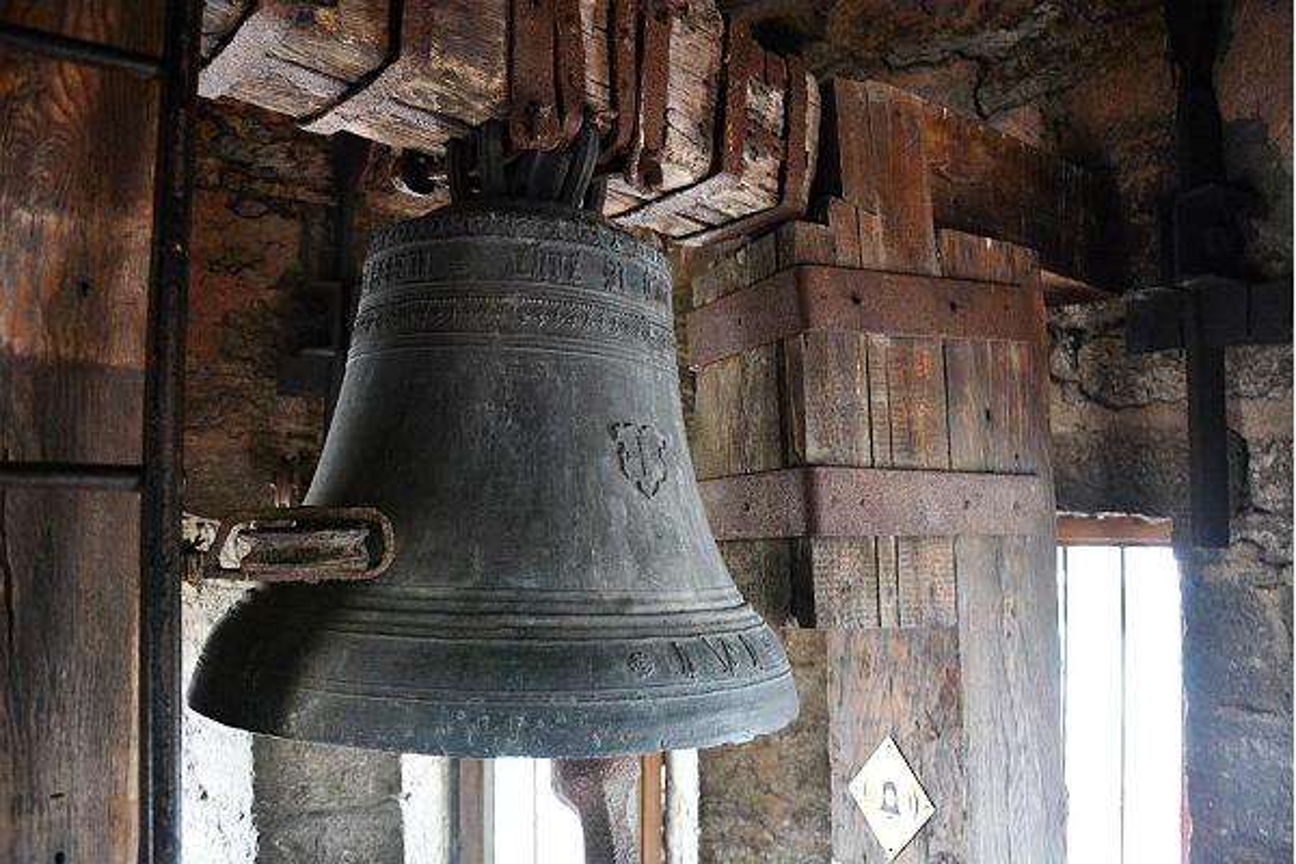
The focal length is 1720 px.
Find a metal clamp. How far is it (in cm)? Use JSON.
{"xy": [301, 545], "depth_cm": 266.0}
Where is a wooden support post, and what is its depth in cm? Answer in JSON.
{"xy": [878, 420], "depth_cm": 369.7}
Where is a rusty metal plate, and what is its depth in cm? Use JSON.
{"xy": [858, 309], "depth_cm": 367.9}
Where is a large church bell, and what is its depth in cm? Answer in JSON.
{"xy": [508, 506], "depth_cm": 286.1}
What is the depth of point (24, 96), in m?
2.510
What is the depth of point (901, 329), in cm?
373.5
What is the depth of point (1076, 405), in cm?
425.3
